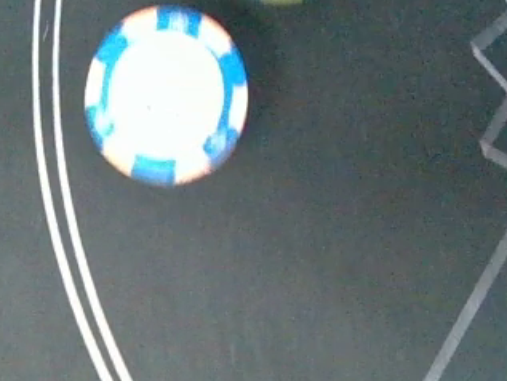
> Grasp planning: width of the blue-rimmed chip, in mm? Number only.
39
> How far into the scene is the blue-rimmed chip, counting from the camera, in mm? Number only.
150
